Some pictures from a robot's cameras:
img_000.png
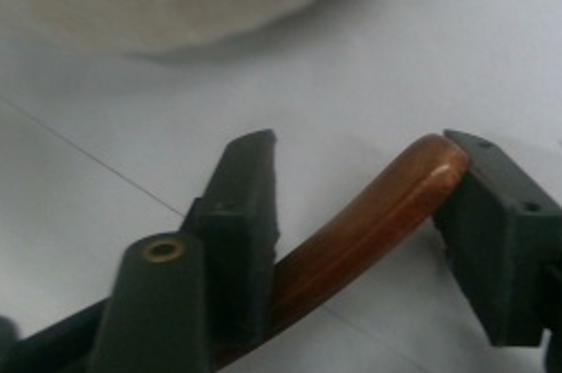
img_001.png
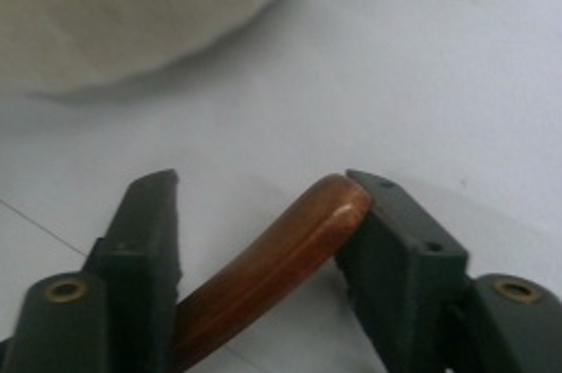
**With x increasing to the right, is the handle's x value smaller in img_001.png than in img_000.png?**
yes

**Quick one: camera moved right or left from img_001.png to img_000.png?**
left

